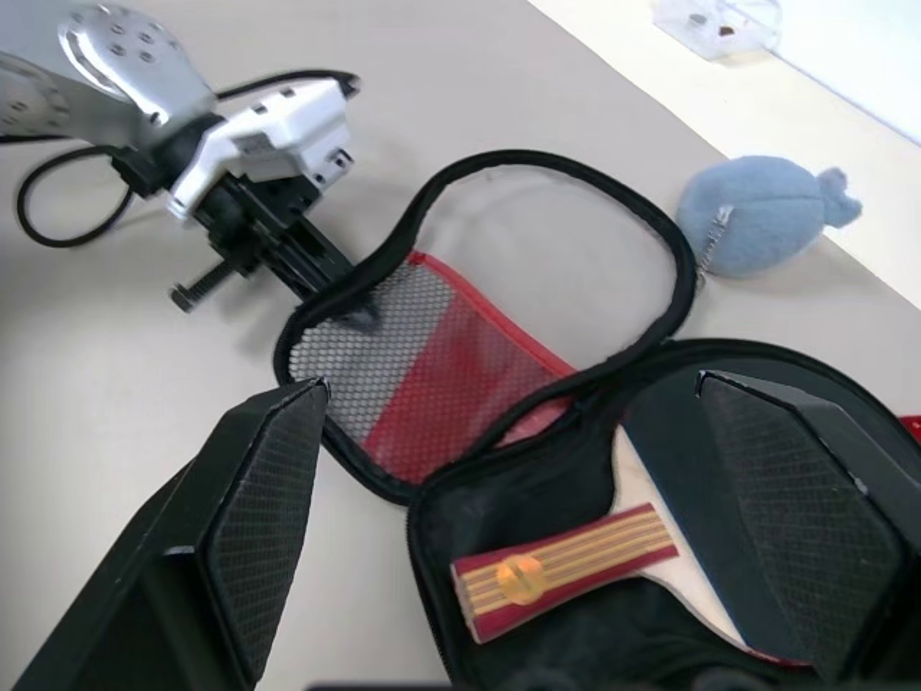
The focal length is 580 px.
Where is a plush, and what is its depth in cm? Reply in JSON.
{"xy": [750, 212], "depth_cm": 35.8}
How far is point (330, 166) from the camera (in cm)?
28.3
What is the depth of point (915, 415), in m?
0.345
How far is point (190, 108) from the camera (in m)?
0.278
